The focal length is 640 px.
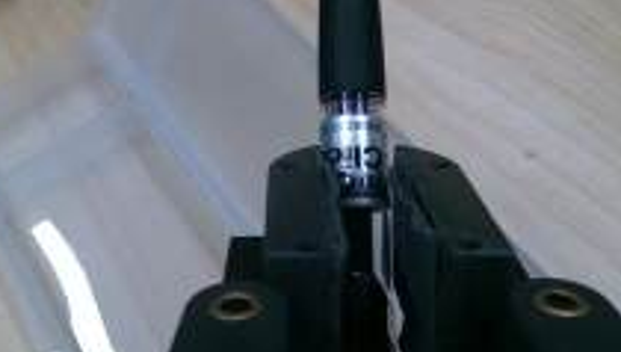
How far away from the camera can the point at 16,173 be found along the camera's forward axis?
0.848 feet

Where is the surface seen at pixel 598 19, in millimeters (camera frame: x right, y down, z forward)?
(120, -66, 266)

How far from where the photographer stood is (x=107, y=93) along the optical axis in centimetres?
27.4

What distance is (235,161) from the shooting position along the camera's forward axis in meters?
0.252

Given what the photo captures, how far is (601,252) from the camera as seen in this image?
0.723ft

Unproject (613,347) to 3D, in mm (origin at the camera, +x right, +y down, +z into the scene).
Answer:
(30, 17, 64)

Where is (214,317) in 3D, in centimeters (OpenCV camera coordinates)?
(-1.0, 1.5, 6.9)

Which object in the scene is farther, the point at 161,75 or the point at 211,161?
the point at 161,75

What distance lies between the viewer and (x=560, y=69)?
257mm

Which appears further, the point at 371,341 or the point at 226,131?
the point at 226,131

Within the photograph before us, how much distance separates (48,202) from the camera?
0.251 metres

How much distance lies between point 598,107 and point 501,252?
7.72 inches

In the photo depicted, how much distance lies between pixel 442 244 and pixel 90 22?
0.261 metres

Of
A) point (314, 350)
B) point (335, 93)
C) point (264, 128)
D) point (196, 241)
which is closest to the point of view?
point (314, 350)

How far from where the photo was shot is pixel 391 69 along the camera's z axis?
26.5 cm

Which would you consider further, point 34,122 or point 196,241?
point 34,122

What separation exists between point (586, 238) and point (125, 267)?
16.4 cm

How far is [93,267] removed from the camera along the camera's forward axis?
0.775 ft

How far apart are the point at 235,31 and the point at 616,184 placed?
167 millimetres

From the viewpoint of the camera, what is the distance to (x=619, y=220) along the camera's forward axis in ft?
0.739

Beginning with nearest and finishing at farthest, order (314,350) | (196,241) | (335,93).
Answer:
(314,350), (335,93), (196,241)

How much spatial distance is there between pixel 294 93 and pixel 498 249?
0.195 metres
